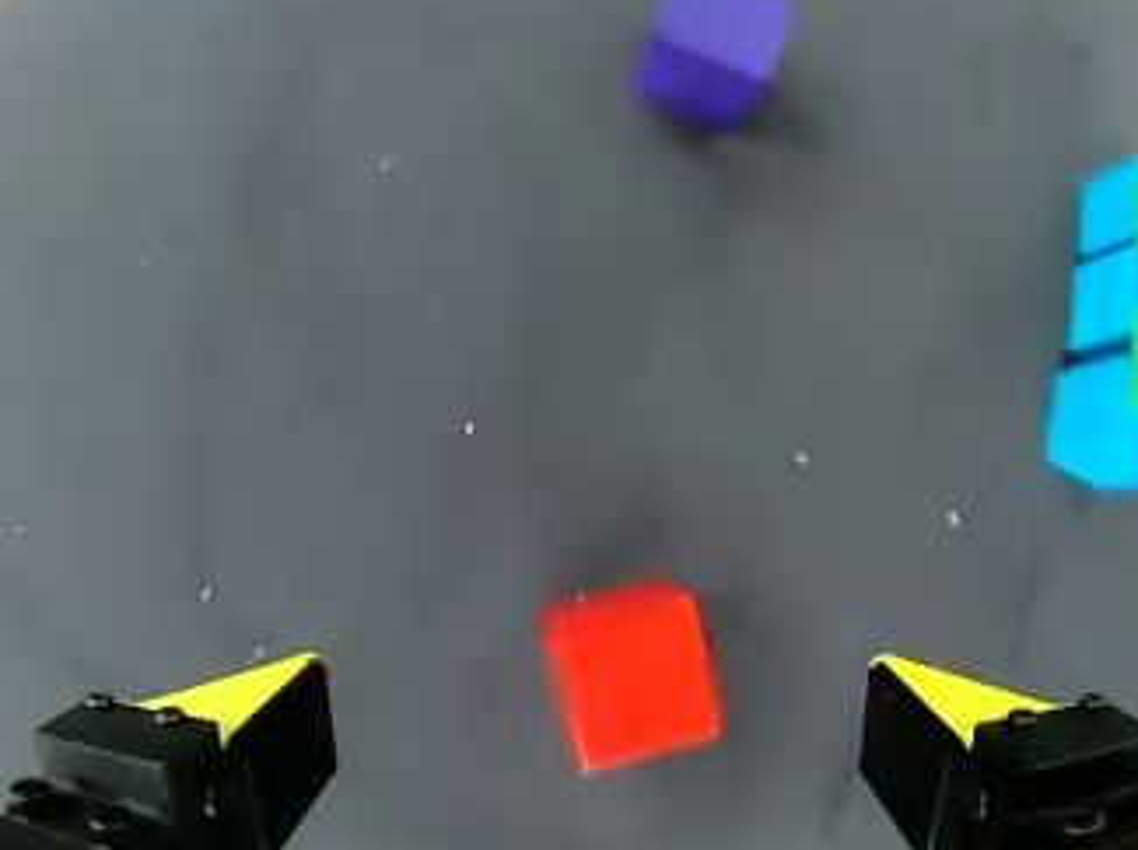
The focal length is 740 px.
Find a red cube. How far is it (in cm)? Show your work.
Location: (628, 673)
Edge pixels: (555, 691), (713, 659)
Size in the image = √((713 − 555)² + (691 − 659)²) = 161 px
Actual size ≈ 3.1 cm
Distance = focal length × actual size / size in the image = 740 × 3.1 / 161 = 14.2 cm
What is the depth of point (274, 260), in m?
0.163
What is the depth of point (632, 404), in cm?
17.4
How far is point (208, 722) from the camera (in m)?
0.074
